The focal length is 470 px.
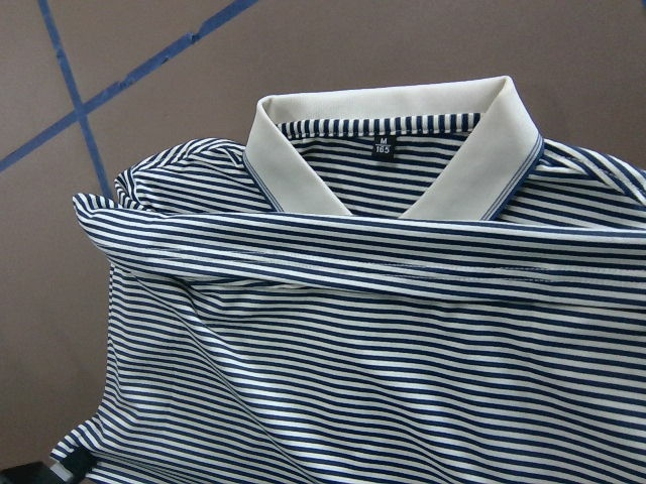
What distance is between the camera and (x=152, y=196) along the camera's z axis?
35.9 centimetres

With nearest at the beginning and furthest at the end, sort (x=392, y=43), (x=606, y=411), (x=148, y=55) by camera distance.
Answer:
(x=606, y=411), (x=392, y=43), (x=148, y=55)

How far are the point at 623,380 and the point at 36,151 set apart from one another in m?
0.475

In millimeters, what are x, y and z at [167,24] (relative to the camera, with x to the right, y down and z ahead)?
(-119, -163, 352)

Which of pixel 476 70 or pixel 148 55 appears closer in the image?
pixel 476 70

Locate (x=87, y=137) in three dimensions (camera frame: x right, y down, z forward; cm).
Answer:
(-19.8, -8.6, 39.0)

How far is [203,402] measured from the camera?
358 mm

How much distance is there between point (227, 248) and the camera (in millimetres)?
331

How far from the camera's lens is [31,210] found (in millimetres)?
421

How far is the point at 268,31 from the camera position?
32.6cm

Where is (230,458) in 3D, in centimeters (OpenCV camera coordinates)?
(-7.1, 16.5, 35.3)

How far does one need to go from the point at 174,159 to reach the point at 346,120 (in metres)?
0.138

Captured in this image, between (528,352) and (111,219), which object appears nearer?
(528,352)

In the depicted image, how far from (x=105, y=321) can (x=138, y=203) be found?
0.113 m

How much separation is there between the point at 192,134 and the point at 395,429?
0.254 m

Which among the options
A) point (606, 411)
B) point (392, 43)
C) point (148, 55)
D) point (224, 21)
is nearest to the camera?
point (606, 411)

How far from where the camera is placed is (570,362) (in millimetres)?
267

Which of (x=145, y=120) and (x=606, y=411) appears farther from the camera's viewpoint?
(x=145, y=120)

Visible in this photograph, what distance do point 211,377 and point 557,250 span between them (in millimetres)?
252

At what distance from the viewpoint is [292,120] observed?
12.59 inches

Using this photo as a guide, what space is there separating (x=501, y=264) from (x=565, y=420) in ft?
0.319

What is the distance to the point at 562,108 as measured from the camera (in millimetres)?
264

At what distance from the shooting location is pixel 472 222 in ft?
0.905
